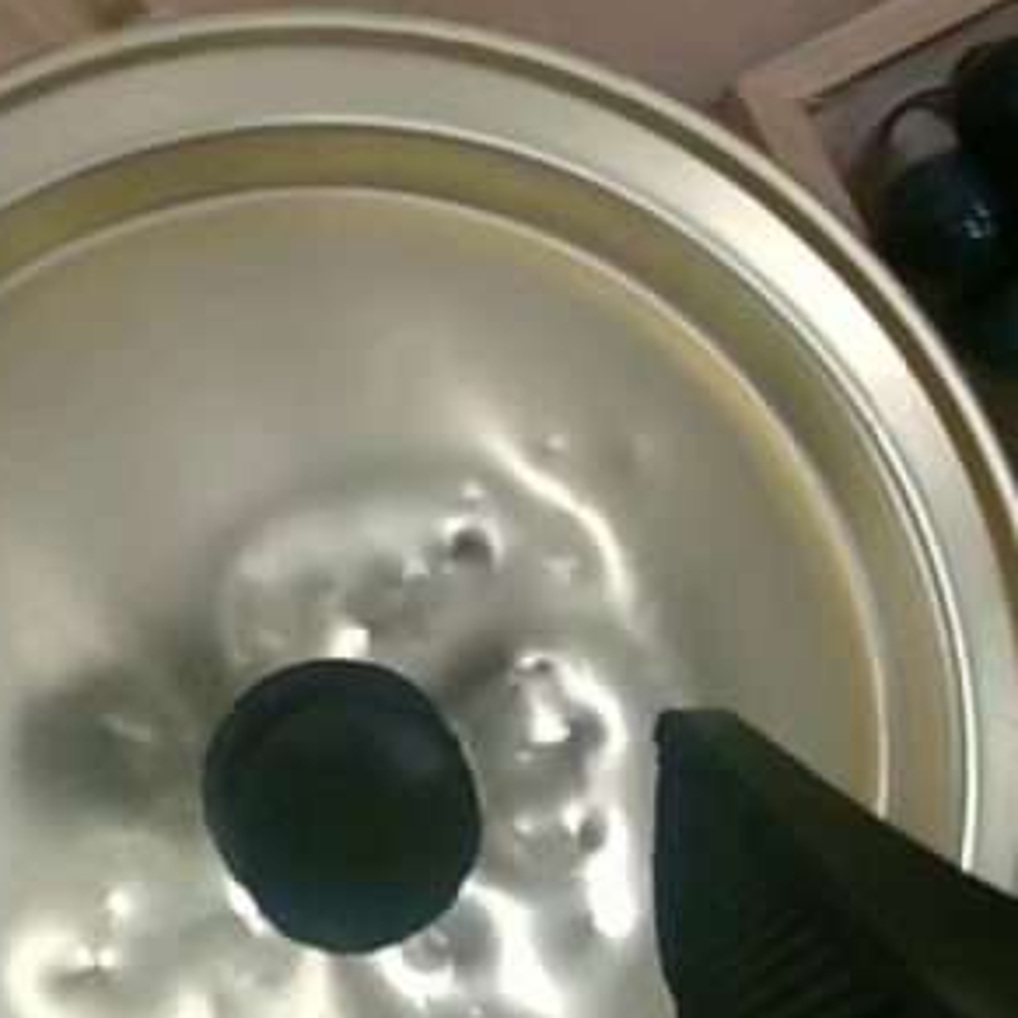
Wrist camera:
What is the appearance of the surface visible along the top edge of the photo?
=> It is a plain, pinkish-brown surface.
From where this photo was taken, how far away is the knob near (341, 802) in inches?
=> About 4.9 inches
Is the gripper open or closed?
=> It cannot be determined clearly from this view
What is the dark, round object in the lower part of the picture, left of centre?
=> A black knob
